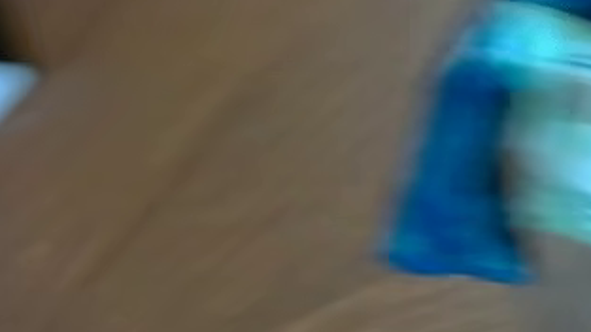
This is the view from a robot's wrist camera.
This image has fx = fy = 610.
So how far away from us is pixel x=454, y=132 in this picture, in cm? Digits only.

21.7

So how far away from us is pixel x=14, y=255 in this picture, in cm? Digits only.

46.5

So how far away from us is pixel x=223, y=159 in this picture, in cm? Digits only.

33.5

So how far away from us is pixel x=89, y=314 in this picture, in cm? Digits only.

42.9

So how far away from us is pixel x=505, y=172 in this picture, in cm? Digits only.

21.5

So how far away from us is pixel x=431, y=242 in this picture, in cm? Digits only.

24.9

